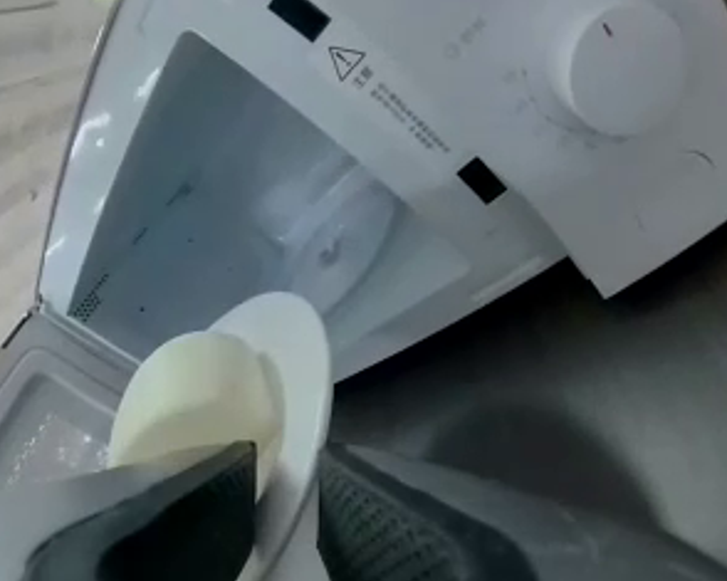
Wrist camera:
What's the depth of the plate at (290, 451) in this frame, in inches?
Roughly 4.3 in
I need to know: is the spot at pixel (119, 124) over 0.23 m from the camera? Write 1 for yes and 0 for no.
0
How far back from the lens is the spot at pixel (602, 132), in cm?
Roughly 10.0 cm
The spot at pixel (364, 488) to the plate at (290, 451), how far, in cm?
Roughly 3.1 cm
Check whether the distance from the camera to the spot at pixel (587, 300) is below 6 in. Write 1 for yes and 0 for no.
0
